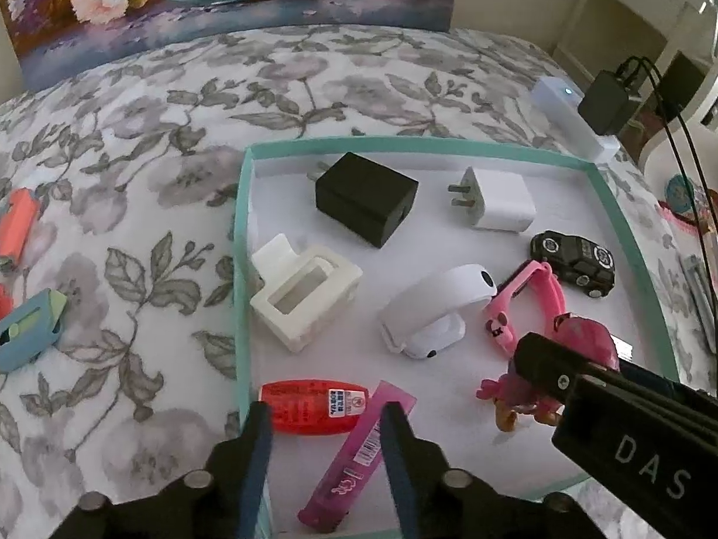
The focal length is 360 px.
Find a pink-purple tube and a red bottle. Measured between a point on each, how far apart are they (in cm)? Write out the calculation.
Pink-purple tube: at (359, 458), depth ≈ 15.5 cm
Red bottle: at (306, 408), depth ≈ 16.4 cm
Offset across the image ≈ 3.2 cm
Depth offset = 16.4 - 15.5 = 0.9 cm
Total distance = √(offset across the image² + depth offset²) = √(3.2² + 0.9²) = 3.3 cm
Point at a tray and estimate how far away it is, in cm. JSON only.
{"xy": [521, 463], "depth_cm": 17.4}
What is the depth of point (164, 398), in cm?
18.5
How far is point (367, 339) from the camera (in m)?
0.197
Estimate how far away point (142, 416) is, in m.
0.181
